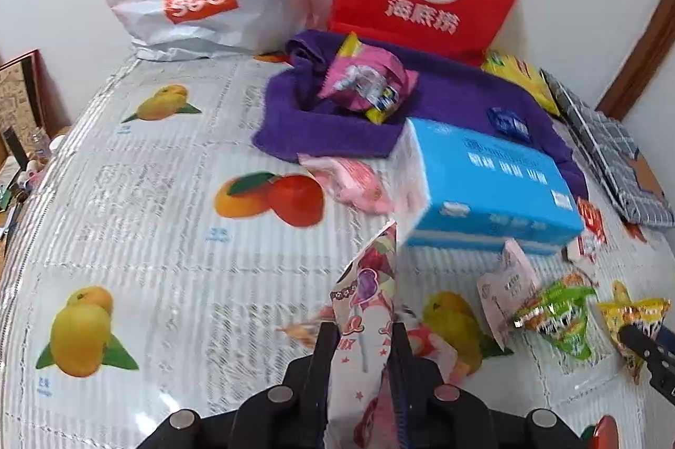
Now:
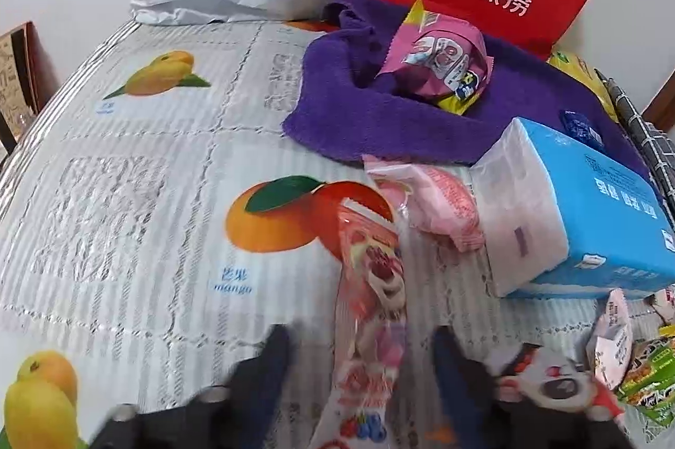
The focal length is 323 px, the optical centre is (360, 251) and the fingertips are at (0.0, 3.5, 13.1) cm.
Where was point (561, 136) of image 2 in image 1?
[445, 127]
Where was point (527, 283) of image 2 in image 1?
[414, 231]
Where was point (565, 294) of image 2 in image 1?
[460, 244]
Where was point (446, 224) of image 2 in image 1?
[349, 193]
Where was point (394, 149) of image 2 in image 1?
[324, 150]
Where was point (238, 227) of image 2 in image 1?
[222, 204]
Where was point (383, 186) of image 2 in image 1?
[316, 175]
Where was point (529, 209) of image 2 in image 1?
[412, 179]
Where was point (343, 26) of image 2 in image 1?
[293, 64]
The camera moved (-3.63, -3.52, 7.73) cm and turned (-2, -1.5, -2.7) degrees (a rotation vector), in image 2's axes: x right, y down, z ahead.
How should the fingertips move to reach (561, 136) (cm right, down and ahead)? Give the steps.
Same point in image 1: (445, 127)
Lens distortion: too large to triangulate
Estimated depth ~ 14.6 cm
Right of the camera ~ 11.1 cm
Down from the camera ~ -6.4 cm
From the fingertips = (right, down, depth) - fingertips = (11.1, -6.4, 14.6) - (0.0, 3.5, 13.1) = (11.1, -9.9, 1.5) cm
Would the fingertips close on that exact spot? no
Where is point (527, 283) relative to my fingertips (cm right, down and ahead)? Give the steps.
Same point in image 1: (414, 231)
Lens distortion: too large to triangulate
Estimated depth ~ 13.8 cm
Right of the camera ~ 7.9 cm
Down from the camera ~ 1.5 cm
From the fingertips = (right, down, depth) - fingertips = (7.9, 1.5, 13.8) - (0.0, 3.5, 13.1) = (7.9, -2.0, 0.7) cm
Would the fingertips close on that exact spot? no
